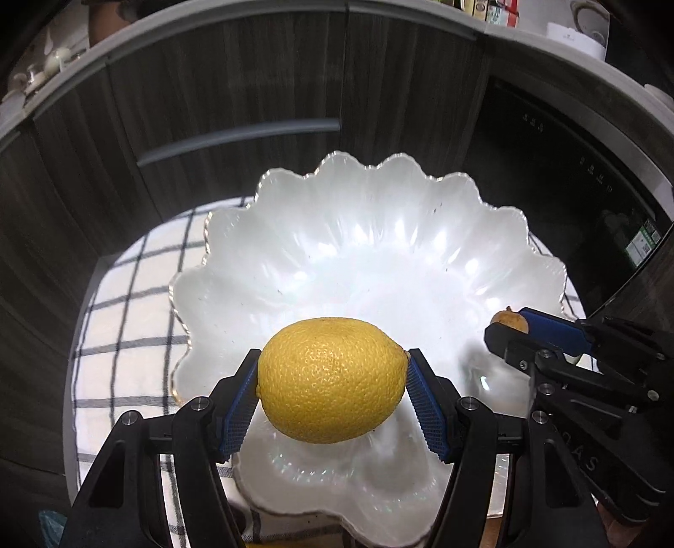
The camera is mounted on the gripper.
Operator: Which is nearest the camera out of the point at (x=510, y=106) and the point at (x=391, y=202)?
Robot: The point at (x=391, y=202)
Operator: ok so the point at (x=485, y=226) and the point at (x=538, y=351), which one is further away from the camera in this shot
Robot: The point at (x=485, y=226)
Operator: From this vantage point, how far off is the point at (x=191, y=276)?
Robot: 14.7 cm
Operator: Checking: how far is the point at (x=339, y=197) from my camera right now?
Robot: 22.9 cm
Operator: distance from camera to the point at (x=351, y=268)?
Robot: 22.7 cm
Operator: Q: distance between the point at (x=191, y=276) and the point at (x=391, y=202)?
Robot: 18.8 cm
